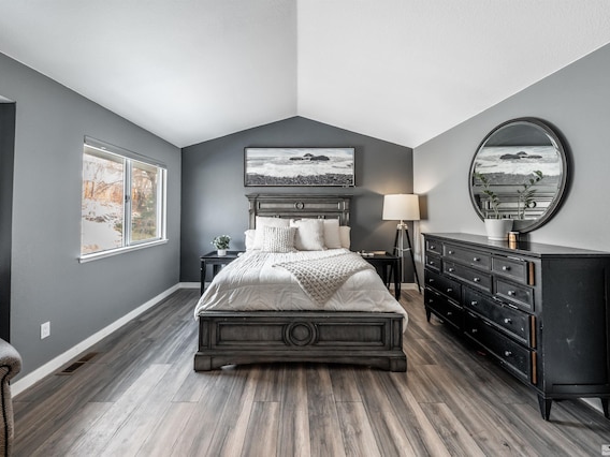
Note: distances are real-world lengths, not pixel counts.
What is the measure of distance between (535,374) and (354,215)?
3.35 m

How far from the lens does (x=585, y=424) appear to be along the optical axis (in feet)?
6.03

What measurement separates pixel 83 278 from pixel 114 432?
1.62m

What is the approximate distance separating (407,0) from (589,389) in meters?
2.72

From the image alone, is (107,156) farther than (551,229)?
Yes

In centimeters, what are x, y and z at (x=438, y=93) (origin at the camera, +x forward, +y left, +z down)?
(317, -139, -140)

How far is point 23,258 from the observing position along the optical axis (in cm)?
217

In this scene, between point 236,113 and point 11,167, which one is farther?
point 236,113

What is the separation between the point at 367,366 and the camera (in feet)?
8.25

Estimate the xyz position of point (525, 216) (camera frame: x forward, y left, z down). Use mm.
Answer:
(2606, -1874, -105)

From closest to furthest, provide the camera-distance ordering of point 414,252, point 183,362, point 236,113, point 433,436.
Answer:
point 433,436
point 183,362
point 236,113
point 414,252

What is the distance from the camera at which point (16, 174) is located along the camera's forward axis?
212 cm

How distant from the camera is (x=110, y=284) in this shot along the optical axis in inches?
127

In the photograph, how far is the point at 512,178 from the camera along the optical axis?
2.74 meters

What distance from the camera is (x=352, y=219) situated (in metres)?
5.01

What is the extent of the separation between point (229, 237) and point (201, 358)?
102 inches

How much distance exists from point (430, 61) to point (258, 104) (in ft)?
7.37

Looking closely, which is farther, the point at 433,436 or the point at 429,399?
the point at 429,399

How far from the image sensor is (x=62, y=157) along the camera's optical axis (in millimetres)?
2541

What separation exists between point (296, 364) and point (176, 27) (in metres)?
2.76

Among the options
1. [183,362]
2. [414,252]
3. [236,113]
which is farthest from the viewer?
[414,252]

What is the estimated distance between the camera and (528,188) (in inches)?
101

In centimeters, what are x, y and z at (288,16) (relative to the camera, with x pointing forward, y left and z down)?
(241, 13, -168)
